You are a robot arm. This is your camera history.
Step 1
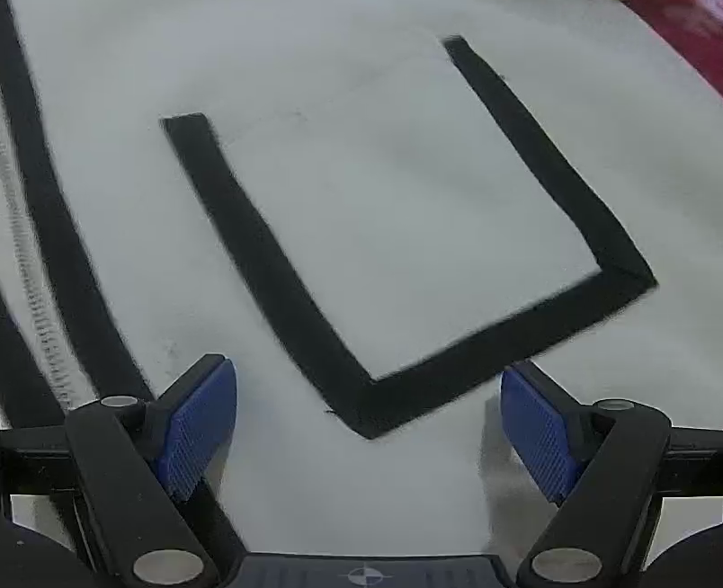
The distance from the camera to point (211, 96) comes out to 203 mm.
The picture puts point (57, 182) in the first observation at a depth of 185 mm.
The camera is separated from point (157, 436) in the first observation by 97 mm.
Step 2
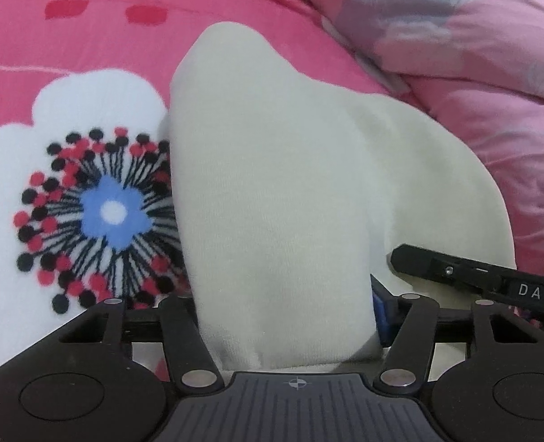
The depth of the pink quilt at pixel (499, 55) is 281 mm.
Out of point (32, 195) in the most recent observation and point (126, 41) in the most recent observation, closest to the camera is point (32, 195) in the most recent observation.
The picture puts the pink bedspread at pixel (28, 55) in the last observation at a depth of 191 mm.
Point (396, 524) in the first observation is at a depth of 152 mm.
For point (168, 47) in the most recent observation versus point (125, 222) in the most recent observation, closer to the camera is point (125, 222) in the most recent observation.
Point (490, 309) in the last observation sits 78 mm from the camera.
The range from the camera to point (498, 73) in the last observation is 296 mm.
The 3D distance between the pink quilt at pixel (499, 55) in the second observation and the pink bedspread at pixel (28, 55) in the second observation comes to 464 mm.
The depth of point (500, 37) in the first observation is 224 mm.
